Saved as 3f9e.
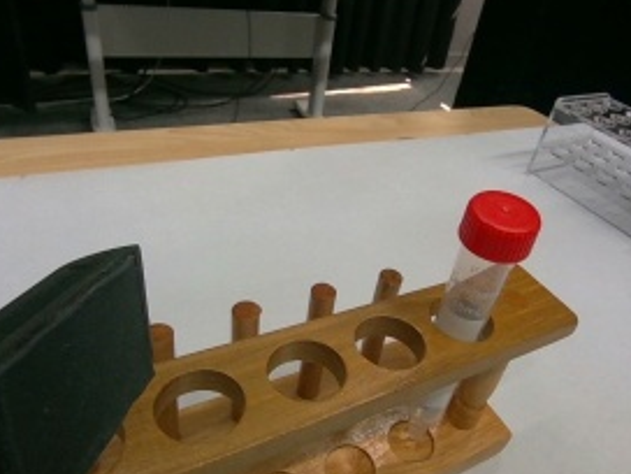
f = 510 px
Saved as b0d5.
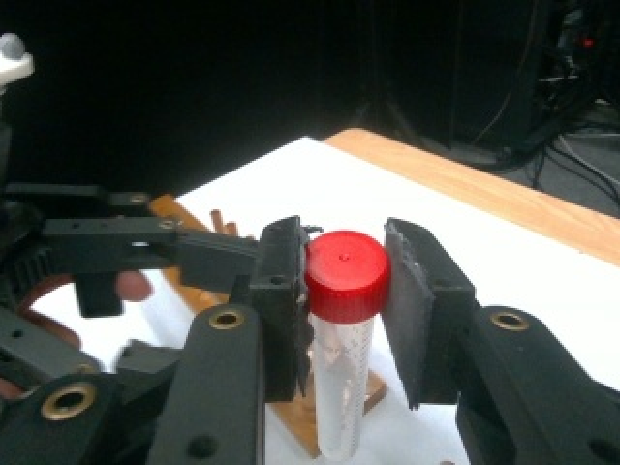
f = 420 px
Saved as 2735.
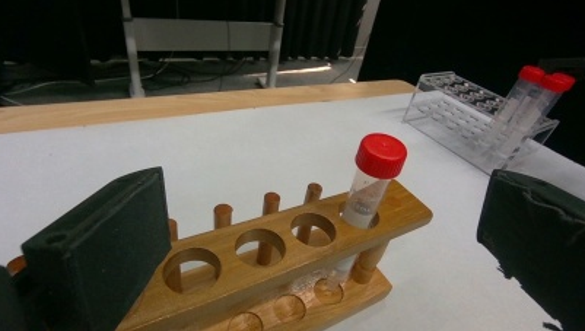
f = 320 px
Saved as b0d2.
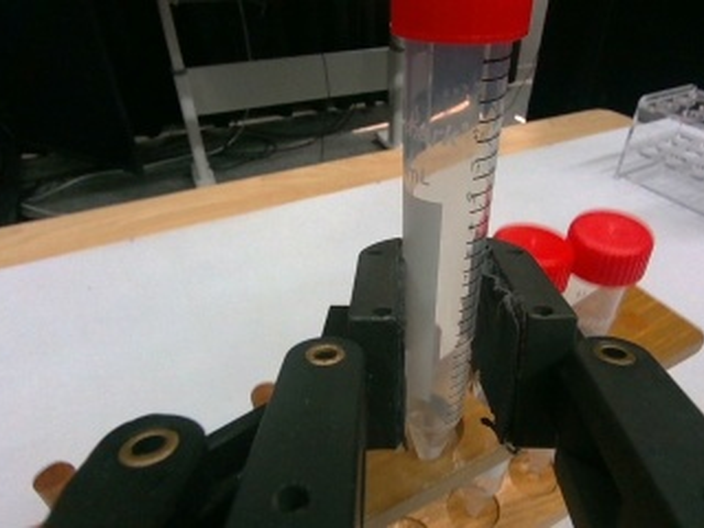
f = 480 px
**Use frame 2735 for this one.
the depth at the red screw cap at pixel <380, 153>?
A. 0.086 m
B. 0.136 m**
B.

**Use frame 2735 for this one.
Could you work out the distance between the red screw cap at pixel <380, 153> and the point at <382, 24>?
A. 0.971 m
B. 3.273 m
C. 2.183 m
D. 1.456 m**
D.

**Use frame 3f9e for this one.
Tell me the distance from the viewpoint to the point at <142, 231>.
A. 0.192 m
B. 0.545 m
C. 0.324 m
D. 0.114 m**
C.

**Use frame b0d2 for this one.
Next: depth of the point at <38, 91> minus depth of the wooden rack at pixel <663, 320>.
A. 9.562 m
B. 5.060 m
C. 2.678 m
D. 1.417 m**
D.

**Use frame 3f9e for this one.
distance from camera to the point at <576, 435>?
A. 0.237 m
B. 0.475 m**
A.

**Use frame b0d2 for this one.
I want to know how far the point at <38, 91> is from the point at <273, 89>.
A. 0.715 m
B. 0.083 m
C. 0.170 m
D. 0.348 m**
A.

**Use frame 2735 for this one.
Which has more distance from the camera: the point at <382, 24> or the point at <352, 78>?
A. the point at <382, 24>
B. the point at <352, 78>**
B.

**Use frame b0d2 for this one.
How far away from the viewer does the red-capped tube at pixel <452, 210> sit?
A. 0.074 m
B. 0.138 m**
A.

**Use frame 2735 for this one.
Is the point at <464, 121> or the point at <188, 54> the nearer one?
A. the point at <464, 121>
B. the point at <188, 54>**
A.

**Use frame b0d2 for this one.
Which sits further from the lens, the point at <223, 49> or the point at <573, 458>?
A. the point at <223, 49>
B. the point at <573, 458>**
A.

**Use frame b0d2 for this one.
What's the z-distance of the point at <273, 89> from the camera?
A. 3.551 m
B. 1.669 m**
B.

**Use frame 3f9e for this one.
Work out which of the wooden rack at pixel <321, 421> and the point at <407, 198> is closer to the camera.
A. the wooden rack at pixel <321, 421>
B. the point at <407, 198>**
A.

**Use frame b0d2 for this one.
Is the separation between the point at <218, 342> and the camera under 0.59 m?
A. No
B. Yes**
B.

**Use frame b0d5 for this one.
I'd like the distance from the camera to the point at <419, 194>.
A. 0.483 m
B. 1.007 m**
A.

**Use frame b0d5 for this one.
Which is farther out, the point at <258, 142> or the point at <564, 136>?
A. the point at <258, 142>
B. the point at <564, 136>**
B.

